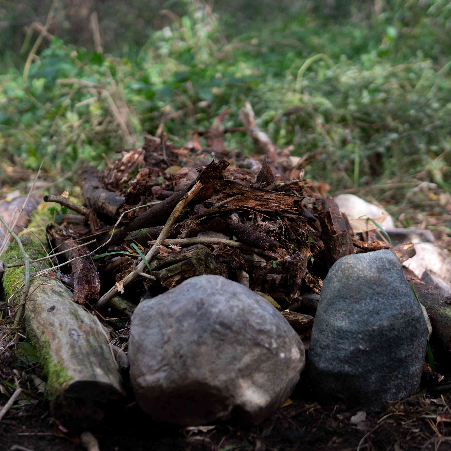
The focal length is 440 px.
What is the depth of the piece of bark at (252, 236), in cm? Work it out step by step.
Endpoints: (226, 220), (278, 245)
Actual size ≈ 29.3 cm
Size in pixels = √((278 - 226)² + (245 - 220)²) = 58 px
Distance = focal length · actual size / size in pixels = 440 · 29.3 / 58 = 222.3 cm
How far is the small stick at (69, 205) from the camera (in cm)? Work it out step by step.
Endpoints: (45, 195), (89, 212)
Actual size ≈ 30.0 cm
Size in pixels = √((89 - 45)² + (212 - 195)²) = 47 px
Distance = focal length · actual size / size in pixels = 440 · 30.0 / 47 = 280.9 cm
